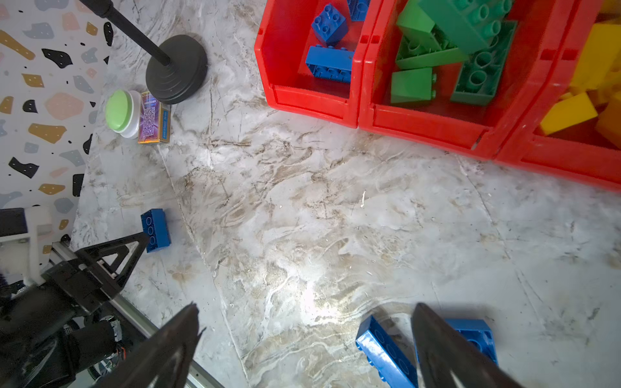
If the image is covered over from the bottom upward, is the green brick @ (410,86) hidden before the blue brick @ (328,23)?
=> yes
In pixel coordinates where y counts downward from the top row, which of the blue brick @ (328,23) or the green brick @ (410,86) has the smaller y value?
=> the blue brick
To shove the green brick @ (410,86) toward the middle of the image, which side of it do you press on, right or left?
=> right
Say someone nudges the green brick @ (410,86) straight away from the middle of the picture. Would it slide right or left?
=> right
